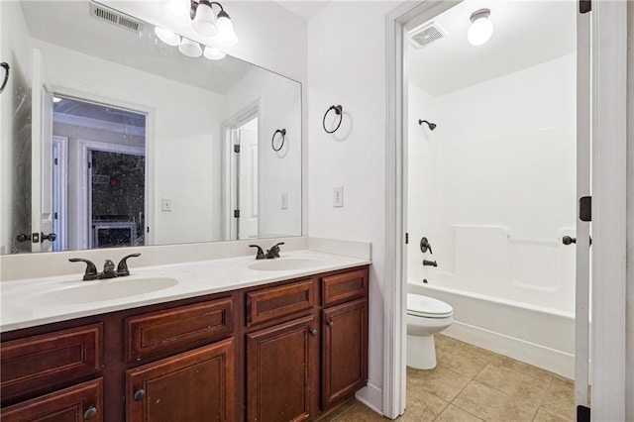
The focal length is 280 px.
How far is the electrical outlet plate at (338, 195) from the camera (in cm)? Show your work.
Endpoints: (338, 186), (338, 208)
True span ≈ 13.7 cm
Span in the image = 208 - 186 = 22 px
Distance = focal length · true span / span in the image = 280 · 13.7 / 22 = 174.4 cm
